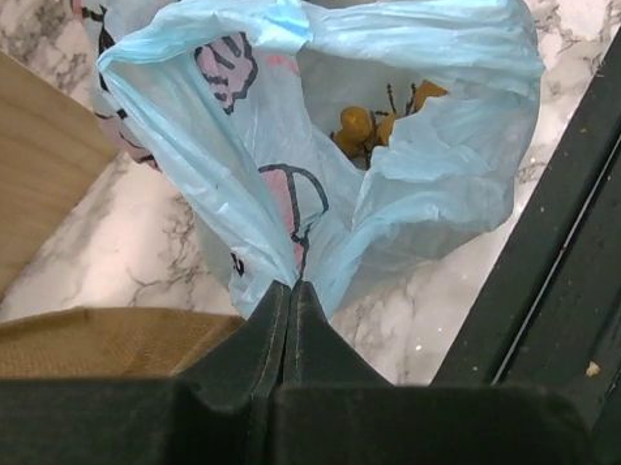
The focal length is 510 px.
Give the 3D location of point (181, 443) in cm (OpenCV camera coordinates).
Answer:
(-1.0, 1.7, 4.0)

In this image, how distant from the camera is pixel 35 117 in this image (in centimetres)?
29.8

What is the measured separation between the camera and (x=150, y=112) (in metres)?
0.144

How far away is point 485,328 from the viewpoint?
0.343 metres

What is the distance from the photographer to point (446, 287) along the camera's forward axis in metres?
0.348

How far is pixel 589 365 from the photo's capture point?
330 millimetres

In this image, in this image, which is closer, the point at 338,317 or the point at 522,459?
the point at 522,459

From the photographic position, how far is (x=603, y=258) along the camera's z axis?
1.114 ft

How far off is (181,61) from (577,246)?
0.300m

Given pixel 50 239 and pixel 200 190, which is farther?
pixel 50 239

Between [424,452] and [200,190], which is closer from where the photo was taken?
[424,452]

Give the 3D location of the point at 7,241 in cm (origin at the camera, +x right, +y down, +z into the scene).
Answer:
(-20.8, 0.6, 34.9)

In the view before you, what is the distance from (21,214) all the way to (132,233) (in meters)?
0.073

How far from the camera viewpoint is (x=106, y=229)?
381 mm

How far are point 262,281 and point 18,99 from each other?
0.708ft

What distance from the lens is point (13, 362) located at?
0.257 metres

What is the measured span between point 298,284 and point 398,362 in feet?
0.745

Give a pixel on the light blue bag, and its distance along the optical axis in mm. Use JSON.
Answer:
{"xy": [416, 210], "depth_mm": 178}
